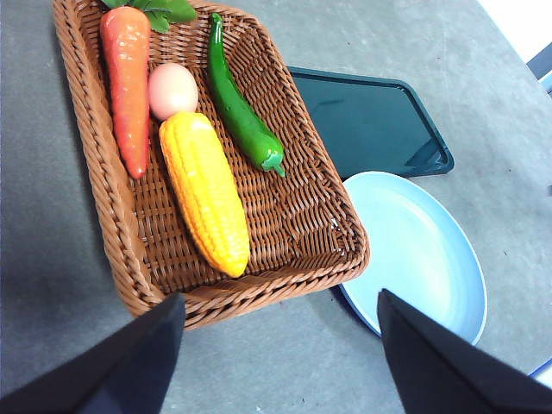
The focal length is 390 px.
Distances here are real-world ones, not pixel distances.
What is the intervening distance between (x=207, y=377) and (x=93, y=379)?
0.730 ft

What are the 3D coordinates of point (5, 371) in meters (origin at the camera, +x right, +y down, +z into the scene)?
(-0.162, 0.096, 0.229)

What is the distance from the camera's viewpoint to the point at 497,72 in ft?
2.732

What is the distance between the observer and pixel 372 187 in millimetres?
439

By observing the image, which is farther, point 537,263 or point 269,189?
point 537,263

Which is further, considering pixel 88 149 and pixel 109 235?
pixel 88 149

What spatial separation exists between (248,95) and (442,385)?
372 mm

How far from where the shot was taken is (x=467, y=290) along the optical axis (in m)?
0.429

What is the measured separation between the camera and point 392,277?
40.4 centimetres

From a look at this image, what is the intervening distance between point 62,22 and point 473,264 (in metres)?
0.454

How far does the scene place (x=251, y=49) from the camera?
411mm

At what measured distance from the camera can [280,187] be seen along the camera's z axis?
369 millimetres

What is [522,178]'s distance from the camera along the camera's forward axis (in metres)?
0.649

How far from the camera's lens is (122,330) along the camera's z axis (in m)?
0.095

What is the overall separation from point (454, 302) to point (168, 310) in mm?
390

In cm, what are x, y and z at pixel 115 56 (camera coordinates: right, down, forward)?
(-13.2, -11.9, 31.1)
